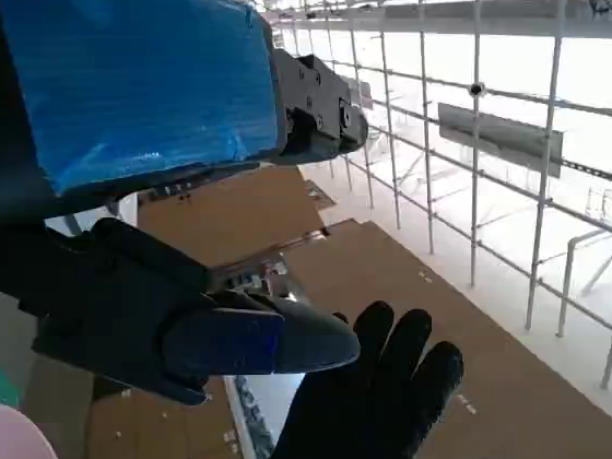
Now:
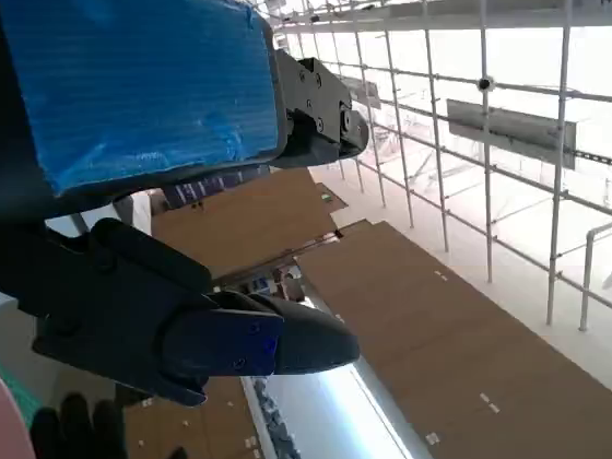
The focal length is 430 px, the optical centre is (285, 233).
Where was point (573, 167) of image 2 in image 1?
[558, 176]
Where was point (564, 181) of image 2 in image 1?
[549, 190]
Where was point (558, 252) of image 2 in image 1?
[540, 259]
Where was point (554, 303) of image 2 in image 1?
[534, 308]
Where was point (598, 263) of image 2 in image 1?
[577, 271]
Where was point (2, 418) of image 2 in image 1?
moved
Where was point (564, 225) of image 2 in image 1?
[546, 233]
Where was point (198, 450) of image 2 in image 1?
[176, 443]
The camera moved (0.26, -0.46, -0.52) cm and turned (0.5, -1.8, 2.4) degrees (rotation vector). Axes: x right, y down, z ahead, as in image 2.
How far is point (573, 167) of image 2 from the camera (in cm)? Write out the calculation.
In image 1: (558, 176)
Lens distortion: small
With the camera's turn undone = (558, 176) rotated by (-0.5, 1.8, -2.4) degrees = (574, 167)
Disparity in x = 574 - 573 = 1 px, too small to triangulate
Estimated depth ≈ 305.6 cm
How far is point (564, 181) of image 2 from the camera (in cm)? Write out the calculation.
In image 1: (549, 190)
Lens distortion: small
With the camera's turn undone = (549, 190) rotated by (-0.5, 1.8, -2.4) degrees = (566, 181)
Disparity in x = 566 - 564 = 2 px, too small to triangulate
Estimated depth ≈ 317.2 cm
